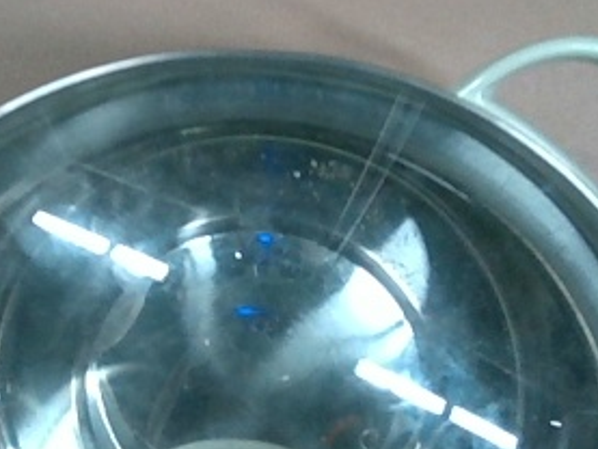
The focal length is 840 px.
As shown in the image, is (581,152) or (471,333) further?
(581,152)

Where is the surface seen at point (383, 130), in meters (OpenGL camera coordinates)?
(0.021, 0.023, -0.213)

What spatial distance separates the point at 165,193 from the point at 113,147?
3.4cm

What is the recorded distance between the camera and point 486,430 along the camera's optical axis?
26.9cm

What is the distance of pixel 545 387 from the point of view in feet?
0.814

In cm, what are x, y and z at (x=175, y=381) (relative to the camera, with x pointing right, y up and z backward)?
(-4.3, -5.4, -28.5)

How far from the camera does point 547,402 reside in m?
0.249

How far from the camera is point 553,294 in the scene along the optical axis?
229 mm

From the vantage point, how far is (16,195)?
218 millimetres

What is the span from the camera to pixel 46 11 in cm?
32.4

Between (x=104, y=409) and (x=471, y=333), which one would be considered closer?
(x=471, y=333)

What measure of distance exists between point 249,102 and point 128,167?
43 mm

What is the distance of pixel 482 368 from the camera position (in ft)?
0.868

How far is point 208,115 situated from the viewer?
0.212 meters

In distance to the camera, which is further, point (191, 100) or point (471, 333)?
point (471, 333)

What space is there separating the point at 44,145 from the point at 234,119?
0.049 meters

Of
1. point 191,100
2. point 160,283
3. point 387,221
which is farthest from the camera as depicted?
point 160,283

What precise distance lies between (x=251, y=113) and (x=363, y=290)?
0.089m

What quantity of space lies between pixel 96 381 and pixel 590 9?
230 millimetres

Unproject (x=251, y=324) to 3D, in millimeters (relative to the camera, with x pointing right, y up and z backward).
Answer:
(-17, -34, -284)

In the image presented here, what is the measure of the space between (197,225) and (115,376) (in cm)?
6.3

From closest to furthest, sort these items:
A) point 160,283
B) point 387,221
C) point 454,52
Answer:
point 387,221 < point 160,283 < point 454,52

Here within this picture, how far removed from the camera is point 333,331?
0.932 feet
